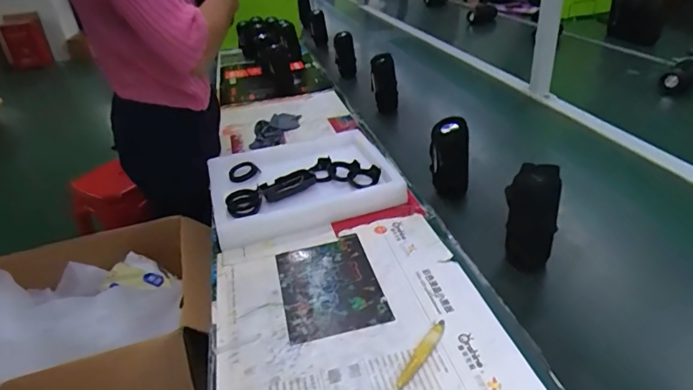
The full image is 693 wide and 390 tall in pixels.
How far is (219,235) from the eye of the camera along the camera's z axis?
2.602 feet

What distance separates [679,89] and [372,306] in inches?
48.59

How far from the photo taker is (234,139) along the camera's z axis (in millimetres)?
1255

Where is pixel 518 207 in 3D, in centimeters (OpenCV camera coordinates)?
(26.1, 1.9, 69.2)

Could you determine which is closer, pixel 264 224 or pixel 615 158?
pixel 264 224

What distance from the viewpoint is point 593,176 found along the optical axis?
108.9 centimetres

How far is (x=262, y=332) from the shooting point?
0.625 metres

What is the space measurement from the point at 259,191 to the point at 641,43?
172.0 cm

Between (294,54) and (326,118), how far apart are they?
2.379ft

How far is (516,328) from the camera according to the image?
58.2 centimetres

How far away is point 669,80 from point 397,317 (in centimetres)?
118.4

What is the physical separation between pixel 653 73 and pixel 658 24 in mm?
516

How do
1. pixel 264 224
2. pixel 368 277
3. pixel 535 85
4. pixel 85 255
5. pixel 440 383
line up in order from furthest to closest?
pixel 535 85
pixel 85 255
pixel 264 224
pixel 368 277
pixel 440 383

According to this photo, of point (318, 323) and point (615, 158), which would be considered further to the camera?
point (615, 158)

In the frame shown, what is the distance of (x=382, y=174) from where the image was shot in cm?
88.6

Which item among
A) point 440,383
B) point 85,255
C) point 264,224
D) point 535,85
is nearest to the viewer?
point 440,383

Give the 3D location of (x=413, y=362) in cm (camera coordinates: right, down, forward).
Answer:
(8.2, 20.5, 55.7)

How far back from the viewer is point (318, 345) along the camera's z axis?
23.57 inches

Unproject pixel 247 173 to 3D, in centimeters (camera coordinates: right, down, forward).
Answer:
(-21.1, -4.5, 97.3)

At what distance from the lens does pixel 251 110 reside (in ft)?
4.813

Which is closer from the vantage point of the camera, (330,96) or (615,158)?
(615,158)

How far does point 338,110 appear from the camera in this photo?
51.51 inches

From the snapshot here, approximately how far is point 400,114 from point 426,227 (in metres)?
0.605
